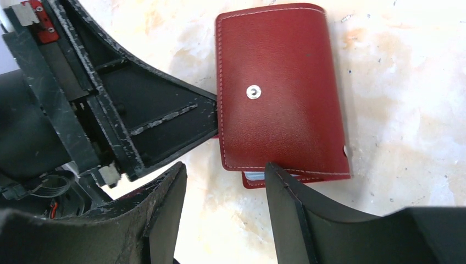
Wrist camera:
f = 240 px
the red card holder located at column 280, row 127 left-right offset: 3 centimeters to the right.
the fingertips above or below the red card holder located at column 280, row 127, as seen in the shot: Below.
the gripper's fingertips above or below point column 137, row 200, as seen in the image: Above.
